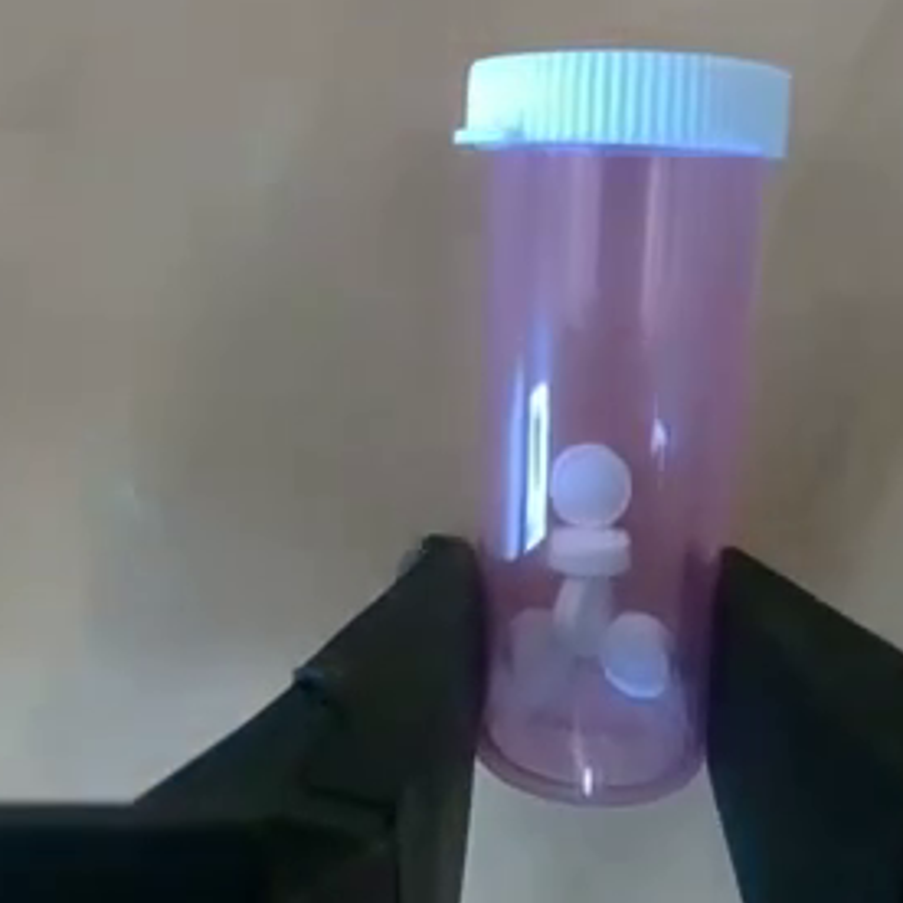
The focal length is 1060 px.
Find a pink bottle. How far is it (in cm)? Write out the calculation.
Position in the image: (606, 423)
Endpoints: (621, 50), (621, 803)
Size in the image = 803 - 50 = 753 px
True size: about 6.6 cm
Distance = focal length * true size / size in the image = 1060 * 6.6 / 753 = 9.3 cm
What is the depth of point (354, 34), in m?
0.11
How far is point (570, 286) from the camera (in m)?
0.09
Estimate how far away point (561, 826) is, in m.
0.12
